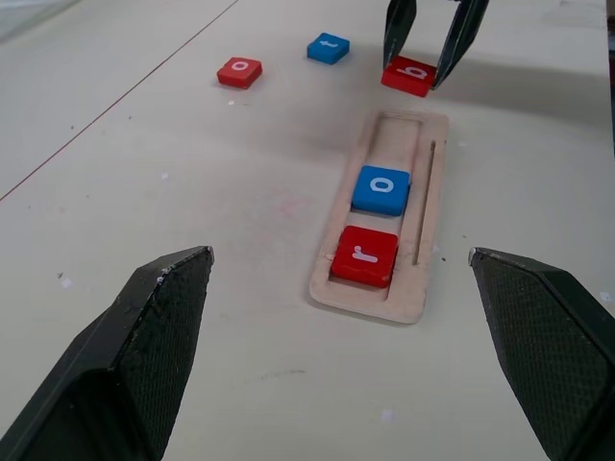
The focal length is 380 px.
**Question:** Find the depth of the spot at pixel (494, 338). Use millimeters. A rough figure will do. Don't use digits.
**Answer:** Ninety-two millimetres

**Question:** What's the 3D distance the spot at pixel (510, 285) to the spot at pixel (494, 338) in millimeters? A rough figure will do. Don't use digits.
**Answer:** Sixteen millimetres

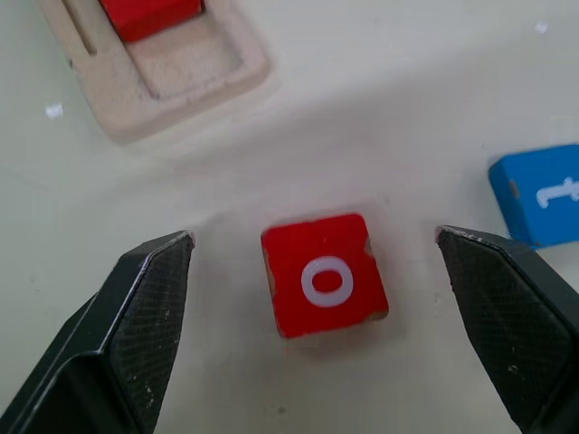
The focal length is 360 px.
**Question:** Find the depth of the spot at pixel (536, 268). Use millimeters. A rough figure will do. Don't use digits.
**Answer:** Sixty-eight millimetres

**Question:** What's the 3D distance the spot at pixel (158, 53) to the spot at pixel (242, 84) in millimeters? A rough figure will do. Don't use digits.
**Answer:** Thirty-one millimetres

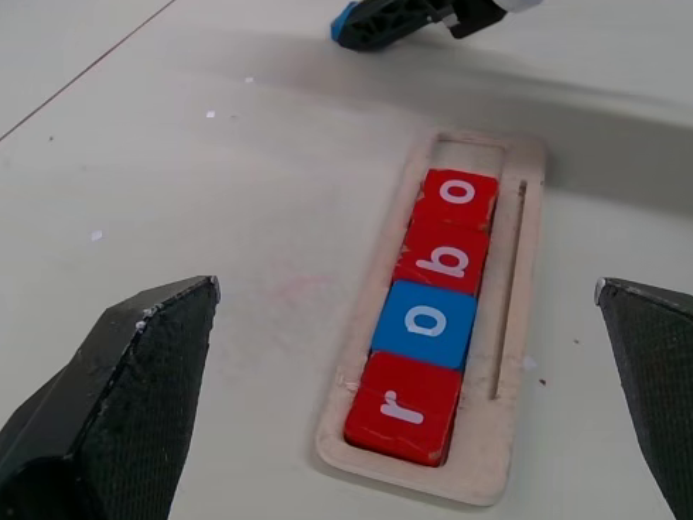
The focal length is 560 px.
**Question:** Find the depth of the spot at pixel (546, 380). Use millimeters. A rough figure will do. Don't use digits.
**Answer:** One hundred eighty-one millimetres

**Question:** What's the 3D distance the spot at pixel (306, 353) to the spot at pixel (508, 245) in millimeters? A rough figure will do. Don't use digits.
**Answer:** Eighty-eight millimetres

